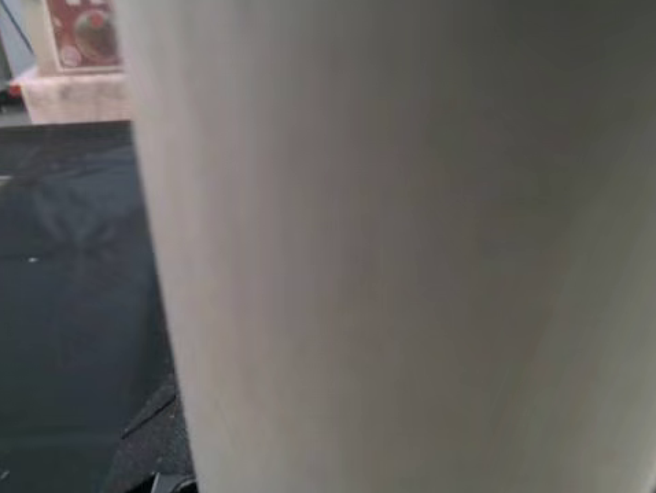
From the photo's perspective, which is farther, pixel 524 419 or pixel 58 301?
pixel 58 301

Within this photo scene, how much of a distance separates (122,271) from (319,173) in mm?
406

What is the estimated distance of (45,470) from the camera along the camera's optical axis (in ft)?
0.87

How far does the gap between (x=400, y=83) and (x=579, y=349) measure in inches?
1.10

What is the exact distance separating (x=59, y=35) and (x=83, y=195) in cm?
57.3

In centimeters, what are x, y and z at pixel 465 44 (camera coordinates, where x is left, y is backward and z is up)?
(-1.0, -4.3, 1.5)

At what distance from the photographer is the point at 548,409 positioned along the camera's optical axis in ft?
0.17

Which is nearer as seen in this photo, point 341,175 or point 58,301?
point 341,175

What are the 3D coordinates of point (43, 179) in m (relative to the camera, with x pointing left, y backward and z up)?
(0.303, -0.582, 0.072)

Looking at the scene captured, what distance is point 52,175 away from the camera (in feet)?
1.95

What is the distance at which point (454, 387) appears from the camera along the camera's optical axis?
5.1 cm

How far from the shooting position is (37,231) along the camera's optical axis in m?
0.48

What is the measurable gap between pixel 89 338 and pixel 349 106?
350 mm

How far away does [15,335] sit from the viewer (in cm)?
35.6

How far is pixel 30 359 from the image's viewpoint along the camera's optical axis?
336 millimetres

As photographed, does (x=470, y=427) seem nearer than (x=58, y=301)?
Yes

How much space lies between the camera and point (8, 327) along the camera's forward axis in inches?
14.30

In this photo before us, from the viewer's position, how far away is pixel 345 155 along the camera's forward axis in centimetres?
4.6

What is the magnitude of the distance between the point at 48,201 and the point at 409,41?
0.56 m

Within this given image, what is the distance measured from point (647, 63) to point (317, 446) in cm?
4.4

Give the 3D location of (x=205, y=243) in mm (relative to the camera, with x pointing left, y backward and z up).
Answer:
(12, -53, 0)
